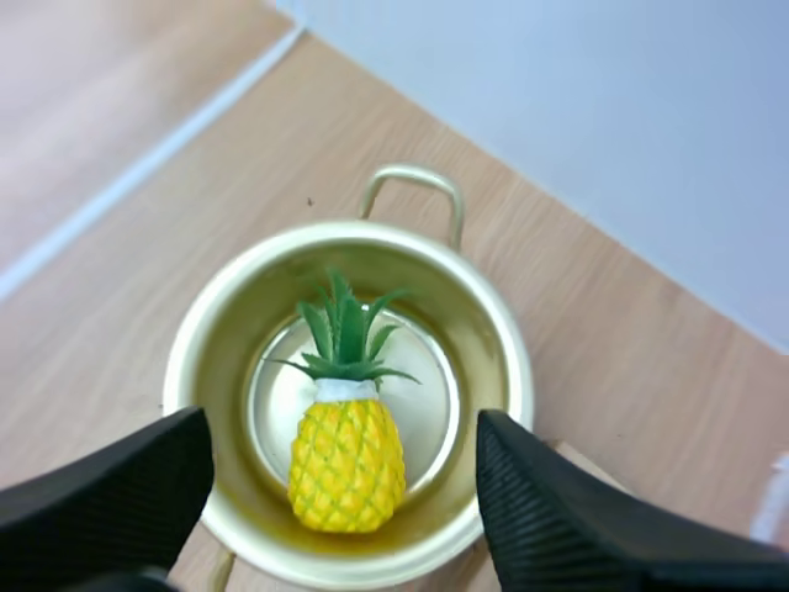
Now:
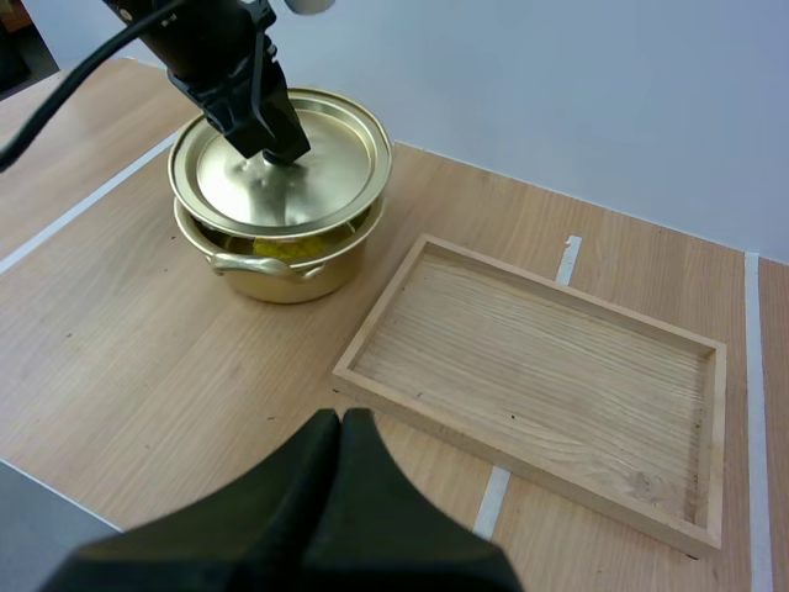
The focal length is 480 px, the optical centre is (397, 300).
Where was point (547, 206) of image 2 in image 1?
[759, 380]
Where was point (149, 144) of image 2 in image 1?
[165, 128]
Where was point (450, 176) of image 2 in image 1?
[618, 286]
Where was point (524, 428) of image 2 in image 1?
out of view
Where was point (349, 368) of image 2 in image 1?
out of view
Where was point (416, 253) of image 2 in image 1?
hidden
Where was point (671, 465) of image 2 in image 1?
out of view
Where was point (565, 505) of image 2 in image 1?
out of view
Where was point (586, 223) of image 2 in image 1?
out of view
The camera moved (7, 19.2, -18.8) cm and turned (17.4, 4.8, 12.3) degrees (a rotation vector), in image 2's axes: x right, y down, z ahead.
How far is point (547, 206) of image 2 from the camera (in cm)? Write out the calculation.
In image 1: (759, 380)
Lens distortion: small
Without the rotation = (759, 380) rotated by (-17.4, -4.8, -12.3) degrees = (747, 451)
Disparity in y = 451 - 206 = 245 px
Pixels from centre = 451 - 300 = 151 px
Depth = (focal length * move down - pixels from centre * move ahead) / disparity = (480 * 19.2 - 151 * (-18.8)) / 245 = (9216 - (-2838.8)) / 245 = 12054.8 / 245 = 49.2 cm
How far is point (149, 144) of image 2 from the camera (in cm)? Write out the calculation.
In image 1: (165, 128)
Lens distortion: small
Without the rotation = (165, 128) rotated by (-17.4, -4.8, -12.3) degrees = (109, 332)
Disparity in y = 332 - 144 = 188 px
Pixels from centre = 332 - 300 = 32 px
Depth = (focal length * move down - pixels from centre * move ahead) / disparity = (480 * 19.2 - 32 * (-18.8)) / 188 = (9216 - (-601.6)) / 188 = 9817.6 / 188 = 52.2 cm
